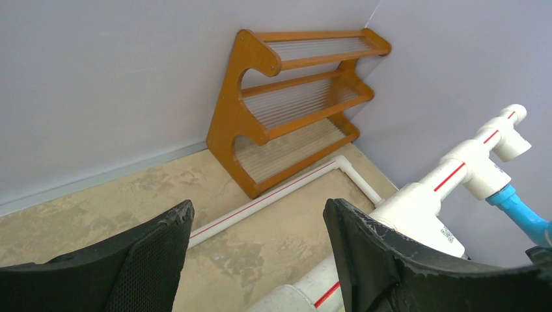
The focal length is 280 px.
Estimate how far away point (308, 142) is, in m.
0.832
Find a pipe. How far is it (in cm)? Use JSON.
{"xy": [504, 199], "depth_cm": 28.1}
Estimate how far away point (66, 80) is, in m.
0.368
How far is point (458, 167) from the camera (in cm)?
27.1
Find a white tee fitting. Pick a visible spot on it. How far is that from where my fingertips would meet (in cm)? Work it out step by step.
Where the fingertips would meet: pixel (265, 206), depth ≈ 14.8 cm
White tee fitting: pixel (485, 180), depth ≈ 28.1 cm
Forward = object depth - fingertip depth = 28.1 - 14.8 = 13.3 cm
Right of the fingertips ≈ 21.7 cm
Down from the fingertips ≈ -0.3 cm
Total distance = √(forward² + right² + down²) = √(13.3² + 21.7² + (-0.3)²) = 25.5 cm
